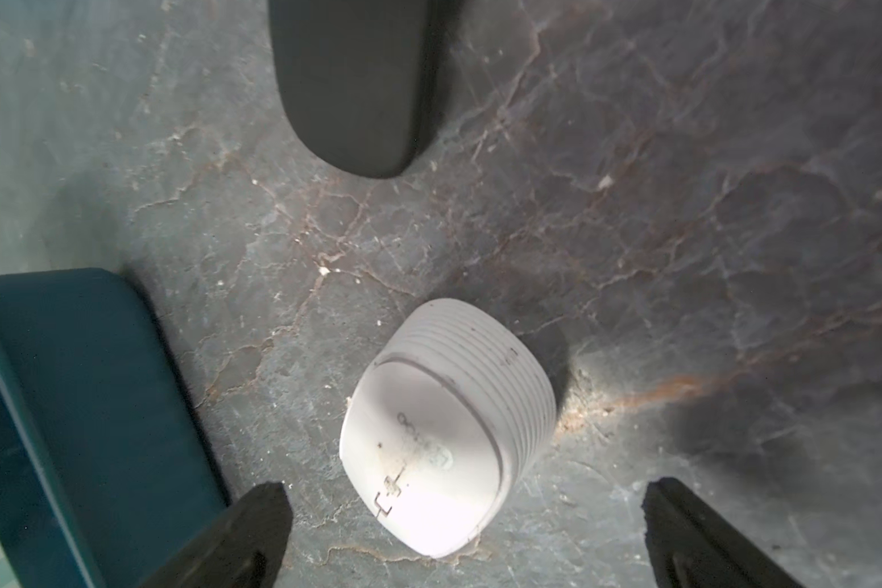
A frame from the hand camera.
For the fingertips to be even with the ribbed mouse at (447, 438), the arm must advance 1.6 cm.
